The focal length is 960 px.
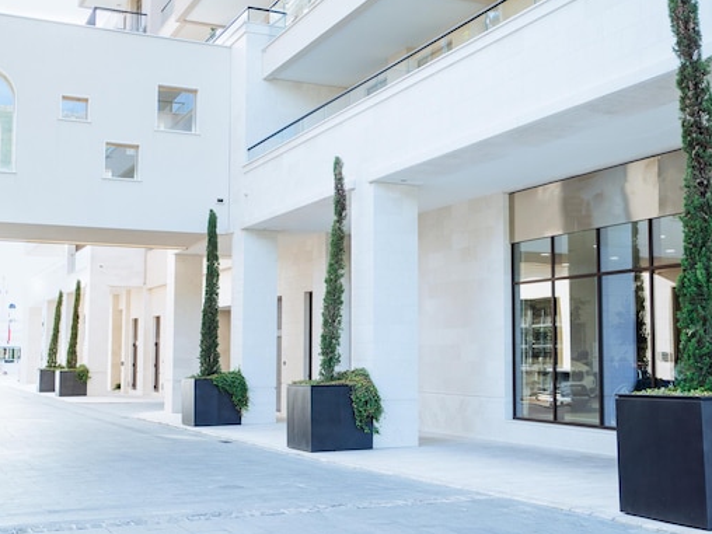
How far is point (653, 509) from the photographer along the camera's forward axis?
875cm

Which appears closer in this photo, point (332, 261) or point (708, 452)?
point (708, 452)

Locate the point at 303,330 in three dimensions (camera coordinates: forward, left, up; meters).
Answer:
(25.01, 1.37, -1.64)

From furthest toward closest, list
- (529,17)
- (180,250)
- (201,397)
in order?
1. (180,250)
2. (201,397)
3. (529,17)

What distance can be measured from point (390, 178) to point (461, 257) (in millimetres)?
3297

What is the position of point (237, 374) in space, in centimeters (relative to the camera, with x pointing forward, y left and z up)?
(2173, 268, -244)

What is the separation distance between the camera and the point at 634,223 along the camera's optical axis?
14965 mm

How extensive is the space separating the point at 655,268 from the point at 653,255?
0.20 meters

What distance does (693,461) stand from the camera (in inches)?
323

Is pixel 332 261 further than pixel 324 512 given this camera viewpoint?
Yes

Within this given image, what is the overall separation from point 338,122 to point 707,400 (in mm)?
11044

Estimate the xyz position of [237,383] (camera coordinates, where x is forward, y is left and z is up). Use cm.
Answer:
(2155, 265, -261)

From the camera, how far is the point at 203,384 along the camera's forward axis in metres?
21.4

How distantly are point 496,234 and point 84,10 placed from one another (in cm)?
2827

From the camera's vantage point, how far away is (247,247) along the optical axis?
22362mm

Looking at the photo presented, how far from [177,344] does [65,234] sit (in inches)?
210

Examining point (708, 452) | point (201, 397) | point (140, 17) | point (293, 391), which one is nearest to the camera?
point (708, 452)

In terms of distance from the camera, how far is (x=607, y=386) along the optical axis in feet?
50.3

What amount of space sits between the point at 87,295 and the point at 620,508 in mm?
32783

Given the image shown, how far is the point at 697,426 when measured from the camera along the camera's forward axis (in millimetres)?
8178

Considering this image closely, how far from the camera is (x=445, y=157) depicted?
14.6 meters

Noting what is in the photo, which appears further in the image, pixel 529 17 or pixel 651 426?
pixel 529 17

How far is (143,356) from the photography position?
3988cm
